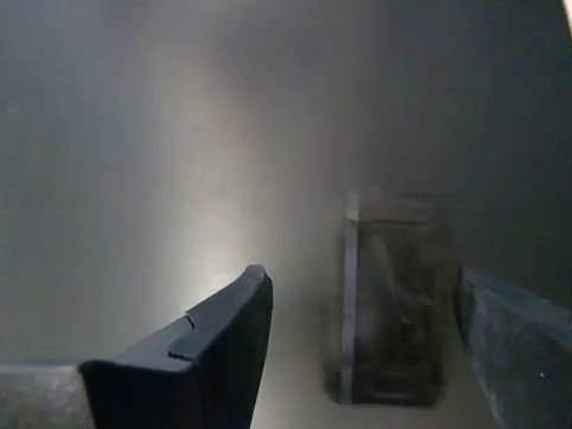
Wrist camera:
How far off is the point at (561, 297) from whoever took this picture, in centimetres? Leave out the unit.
16.4

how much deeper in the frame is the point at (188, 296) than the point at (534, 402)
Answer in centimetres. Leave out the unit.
12.2

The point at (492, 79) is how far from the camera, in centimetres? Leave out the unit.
18.5

